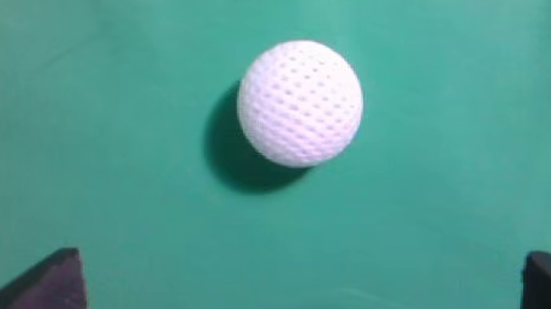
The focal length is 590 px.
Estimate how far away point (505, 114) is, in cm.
20.8
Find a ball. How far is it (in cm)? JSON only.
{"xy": [300, 96], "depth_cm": 17.1}
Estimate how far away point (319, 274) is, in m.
0.219
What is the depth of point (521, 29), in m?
0.203
